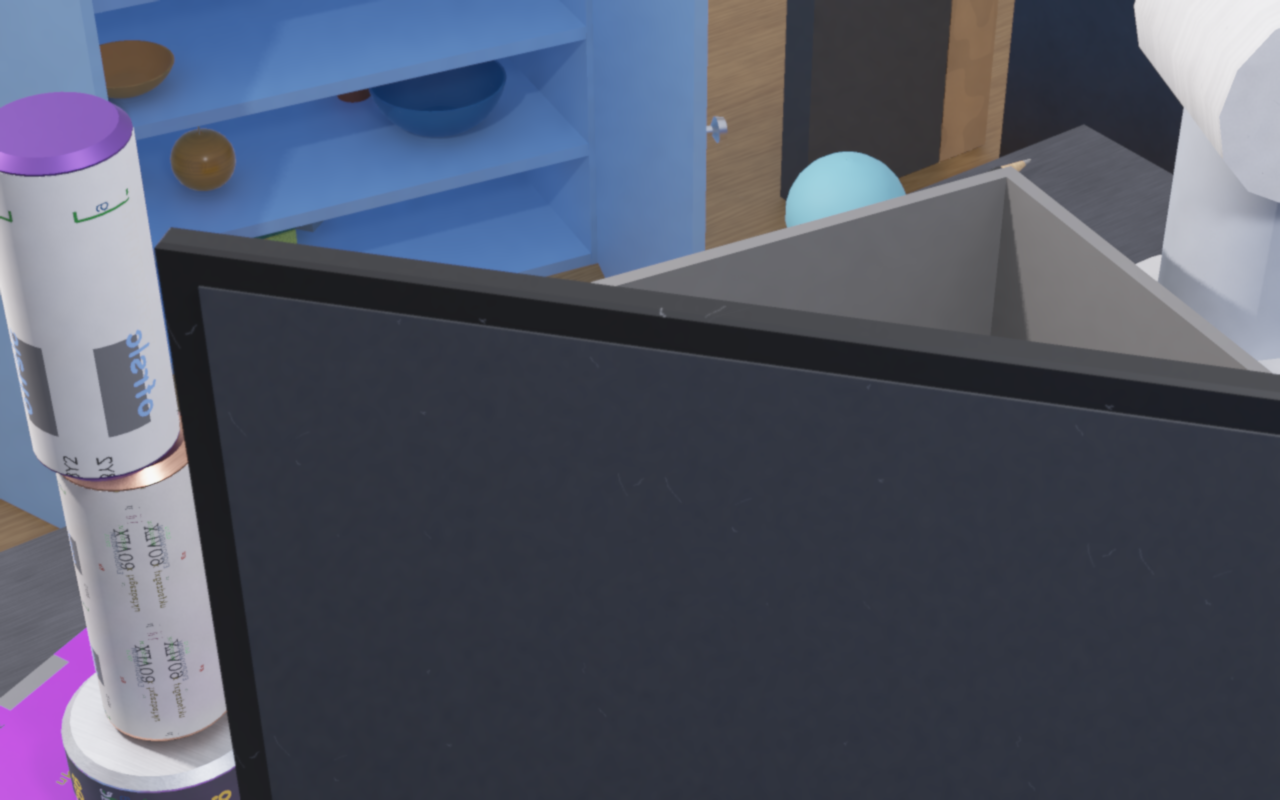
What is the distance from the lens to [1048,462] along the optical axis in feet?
1.451

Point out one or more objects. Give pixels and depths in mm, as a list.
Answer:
- can (83, 288): 767 mm

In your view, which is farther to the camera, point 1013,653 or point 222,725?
point 222,725

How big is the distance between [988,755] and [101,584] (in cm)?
45.5

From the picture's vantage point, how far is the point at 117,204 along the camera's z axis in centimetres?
75.9

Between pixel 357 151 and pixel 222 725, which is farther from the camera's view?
pixel 357 151

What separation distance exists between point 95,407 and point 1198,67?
1.809 ft

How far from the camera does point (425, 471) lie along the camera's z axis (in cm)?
48.4

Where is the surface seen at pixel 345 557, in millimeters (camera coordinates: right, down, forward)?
(-65, 35, 504)

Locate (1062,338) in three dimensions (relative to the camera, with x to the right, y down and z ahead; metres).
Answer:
(0.211, -0.031, 1.133)

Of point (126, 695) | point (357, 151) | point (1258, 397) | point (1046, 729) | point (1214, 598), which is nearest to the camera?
point (1258, 397)

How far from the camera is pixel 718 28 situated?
3.466 metres

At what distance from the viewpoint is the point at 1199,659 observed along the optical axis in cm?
46.1

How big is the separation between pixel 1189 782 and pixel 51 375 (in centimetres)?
45.2

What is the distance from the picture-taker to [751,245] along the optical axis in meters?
1.088

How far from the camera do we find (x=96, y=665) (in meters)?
0.889

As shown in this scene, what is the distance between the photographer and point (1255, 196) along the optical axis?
3.610 feet

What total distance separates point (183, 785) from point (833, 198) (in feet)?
1.722
